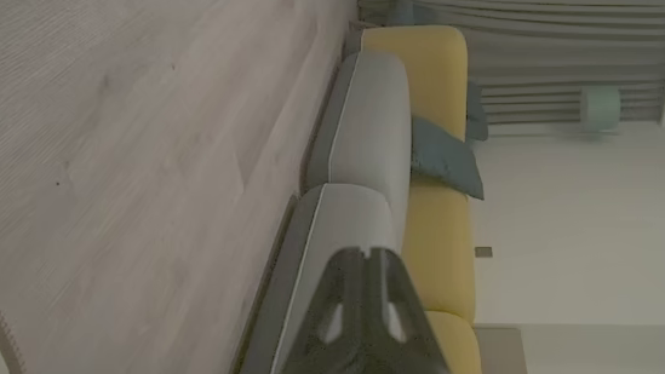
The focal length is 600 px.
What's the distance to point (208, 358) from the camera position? about 130.4 cm
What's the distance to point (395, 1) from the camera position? about 391.3 cm
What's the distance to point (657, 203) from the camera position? about 345.8 cm
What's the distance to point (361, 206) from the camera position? about 196.8 cm
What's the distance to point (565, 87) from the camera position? about 419.1 cm
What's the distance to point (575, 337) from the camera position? about 271.8 cm
